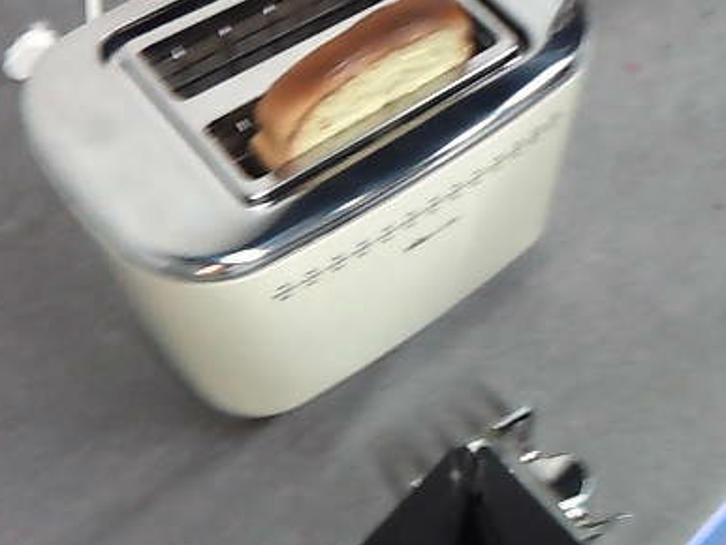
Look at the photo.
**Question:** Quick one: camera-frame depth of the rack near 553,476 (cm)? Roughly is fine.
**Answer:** 48

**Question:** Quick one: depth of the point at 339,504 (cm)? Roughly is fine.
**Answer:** 47

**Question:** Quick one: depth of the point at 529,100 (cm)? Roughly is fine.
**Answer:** 39

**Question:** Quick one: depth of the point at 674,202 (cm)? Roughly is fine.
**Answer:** 57

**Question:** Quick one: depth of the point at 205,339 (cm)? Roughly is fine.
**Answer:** 40

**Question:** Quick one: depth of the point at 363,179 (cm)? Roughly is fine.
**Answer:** 36

